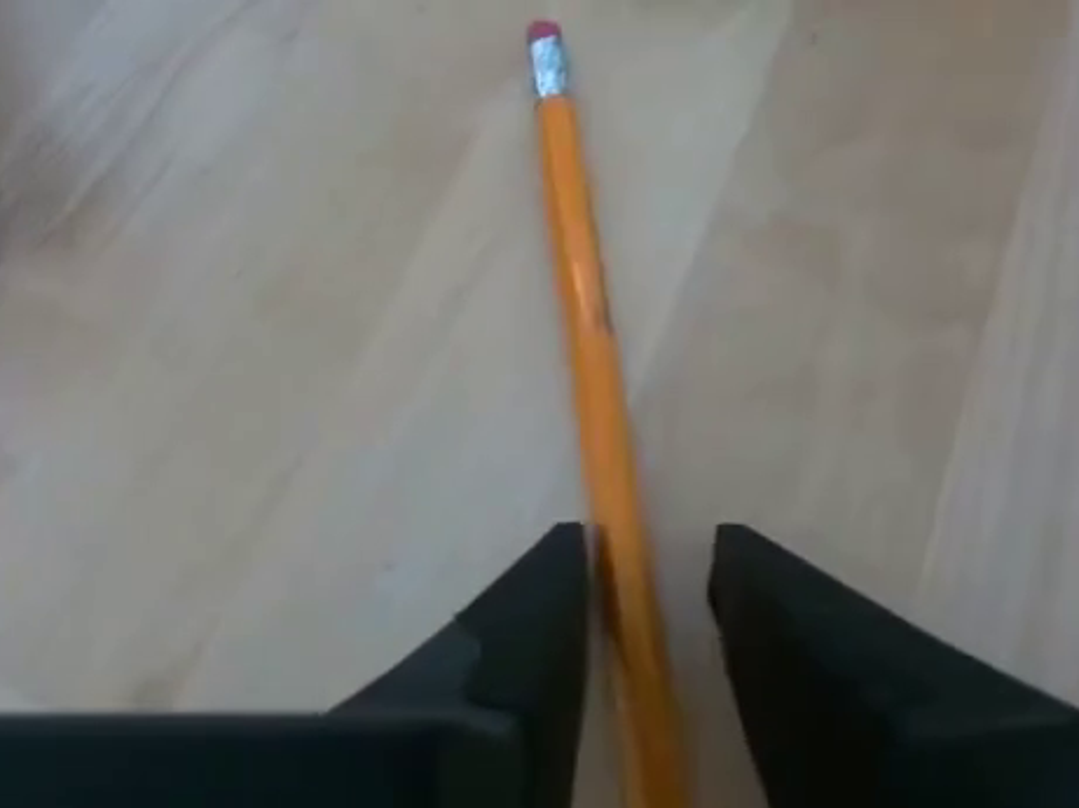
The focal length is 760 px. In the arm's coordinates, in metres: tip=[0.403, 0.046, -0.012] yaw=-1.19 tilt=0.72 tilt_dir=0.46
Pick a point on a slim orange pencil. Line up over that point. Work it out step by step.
Slim orange pencil: at (586, 375)
Spot straight below the gripper: (656, 560)
Gap right in the picture ≈ -0.010 m
Gap up in the picture ≈ 0.026 m
Picture right, in the arm's axes = (cos(yaw), sin(yaw)) = (cos(-1.19), sin(-1.19)) = (0.372, -0.928)
Picture up, in the arm's axes = (-sin(yaw), cos(yaw)) = (0.928, 0.372)
Move = gap right × picture right + gap up × picture up = -0.010 × (0.372, -0.928) + 0.026 × (0.928, 0.372) = (0.020, 0.019) m
Target = tip + move = (0.403, 0.046) + (0.020, 0.019) = (0.423, 0.065) m
Length of the move = √(0.020² + 0.019²) = 0.028 m
Already lined up (within 0.02 m)? 0.028 ≥ 0.02, so no
